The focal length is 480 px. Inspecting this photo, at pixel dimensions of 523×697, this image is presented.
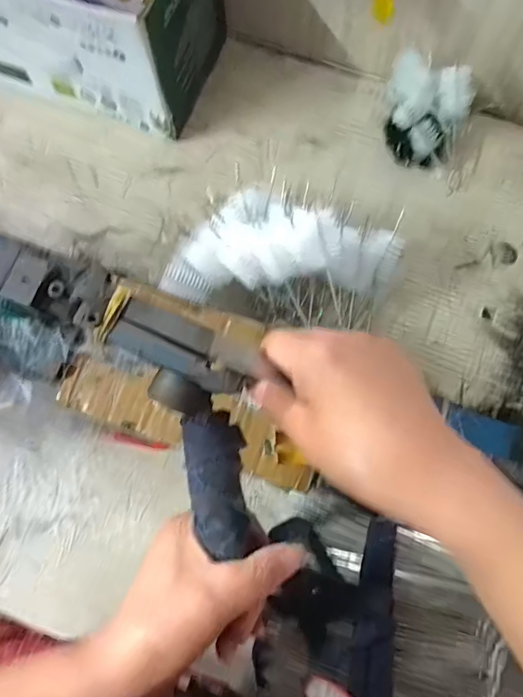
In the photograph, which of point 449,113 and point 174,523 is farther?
point 449,113

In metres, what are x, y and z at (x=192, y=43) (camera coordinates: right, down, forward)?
(-0.065, -0.288, 0.452)

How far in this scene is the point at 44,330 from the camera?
15.59 inches

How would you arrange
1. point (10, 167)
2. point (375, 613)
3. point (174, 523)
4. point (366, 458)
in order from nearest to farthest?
point (366, 458) → point (174, 523) → point (375, 613) → point (10, 167)

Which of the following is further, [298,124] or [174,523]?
[298,124]

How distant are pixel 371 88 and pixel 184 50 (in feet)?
0.650

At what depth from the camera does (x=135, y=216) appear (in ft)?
1.582

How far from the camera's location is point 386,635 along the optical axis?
33.3 centimetres

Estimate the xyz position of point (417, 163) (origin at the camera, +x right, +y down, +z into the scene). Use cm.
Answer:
(15.4, -18.2, 47.0)

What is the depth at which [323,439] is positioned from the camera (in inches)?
8.93

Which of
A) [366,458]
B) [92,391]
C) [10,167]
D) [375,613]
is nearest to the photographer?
[366,458]

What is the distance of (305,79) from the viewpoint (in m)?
0.517

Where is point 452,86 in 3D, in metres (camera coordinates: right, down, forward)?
(0.173, -0.237, 0.431)

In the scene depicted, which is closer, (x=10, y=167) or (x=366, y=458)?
(x=366, y=458)

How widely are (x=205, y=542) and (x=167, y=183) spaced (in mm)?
356

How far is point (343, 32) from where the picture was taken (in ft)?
1.587

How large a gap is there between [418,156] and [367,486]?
367 mm

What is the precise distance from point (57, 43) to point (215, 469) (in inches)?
15.64

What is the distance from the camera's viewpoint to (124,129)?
19.65 inches

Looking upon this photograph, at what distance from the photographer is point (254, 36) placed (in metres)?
0.523

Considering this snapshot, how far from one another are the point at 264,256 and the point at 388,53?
287 millimetres

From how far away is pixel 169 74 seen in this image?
43.4 centimetres

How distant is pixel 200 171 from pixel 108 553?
370mm
